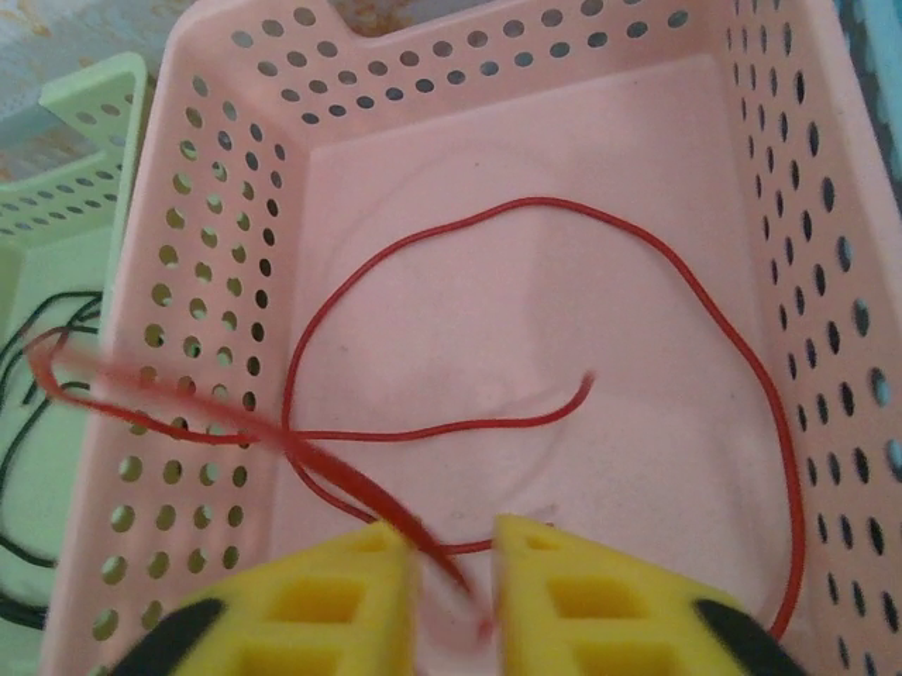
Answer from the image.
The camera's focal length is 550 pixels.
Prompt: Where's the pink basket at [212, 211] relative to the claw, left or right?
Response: I'm going with left.

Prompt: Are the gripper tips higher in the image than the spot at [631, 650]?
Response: Yes.

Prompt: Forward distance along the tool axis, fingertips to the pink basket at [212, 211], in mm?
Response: About 151 mm, forward only.

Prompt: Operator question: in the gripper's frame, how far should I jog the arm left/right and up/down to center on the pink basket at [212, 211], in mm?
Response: Shift 99 mm to the left and 20 mm up.

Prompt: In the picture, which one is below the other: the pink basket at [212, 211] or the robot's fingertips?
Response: In the picture, the robot's fingertips are below the pink basket at [212, 211].

